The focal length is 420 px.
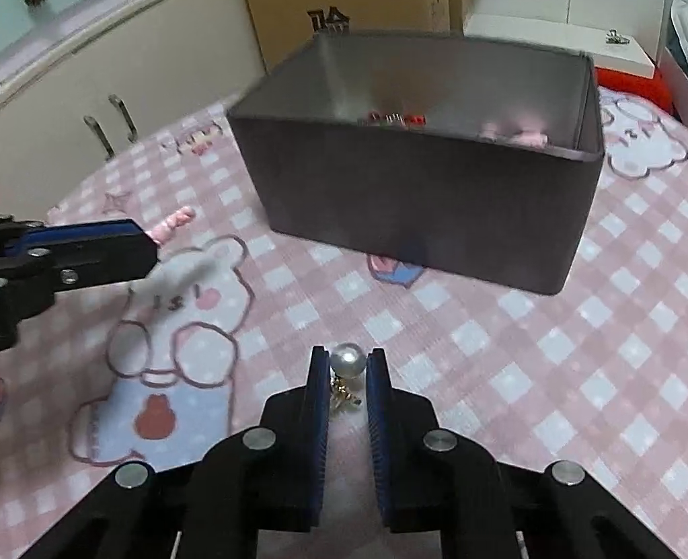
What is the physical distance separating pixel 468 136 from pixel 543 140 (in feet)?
0.34

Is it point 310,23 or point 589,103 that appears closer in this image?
point 589,103

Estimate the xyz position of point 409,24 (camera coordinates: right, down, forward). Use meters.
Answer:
(0.145, -0.556, 0.779)

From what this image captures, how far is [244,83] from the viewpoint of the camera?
96.0cm

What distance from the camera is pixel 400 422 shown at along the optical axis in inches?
3.35

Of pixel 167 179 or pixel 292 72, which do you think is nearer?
pixel 292 72

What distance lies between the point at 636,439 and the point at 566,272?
7.0 cm

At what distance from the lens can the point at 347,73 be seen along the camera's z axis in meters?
0.21

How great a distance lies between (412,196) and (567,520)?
0.12m

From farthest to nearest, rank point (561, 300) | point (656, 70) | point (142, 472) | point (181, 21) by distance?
point (656, 70), point (181, 21), point (561, 300), point (142, 472)

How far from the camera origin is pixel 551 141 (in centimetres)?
19.2

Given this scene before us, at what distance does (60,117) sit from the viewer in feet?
1.77

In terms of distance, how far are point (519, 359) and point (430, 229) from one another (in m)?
0.06

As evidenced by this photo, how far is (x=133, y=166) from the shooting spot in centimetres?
27.4

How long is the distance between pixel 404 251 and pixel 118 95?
2.368 feet

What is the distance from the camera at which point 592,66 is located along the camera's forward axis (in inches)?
5.49

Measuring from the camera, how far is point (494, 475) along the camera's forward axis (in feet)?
0.21

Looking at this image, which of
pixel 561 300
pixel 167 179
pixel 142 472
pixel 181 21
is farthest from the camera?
pixel 181 21

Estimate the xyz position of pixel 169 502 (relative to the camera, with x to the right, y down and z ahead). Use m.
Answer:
(-0.032, 0.041, 0.064)

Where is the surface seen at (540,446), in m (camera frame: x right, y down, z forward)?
(0.065, 0.056, 0.119)

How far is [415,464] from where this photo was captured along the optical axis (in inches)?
2.87

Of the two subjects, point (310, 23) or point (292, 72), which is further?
point (310, 23)

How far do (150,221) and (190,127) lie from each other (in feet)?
0.35
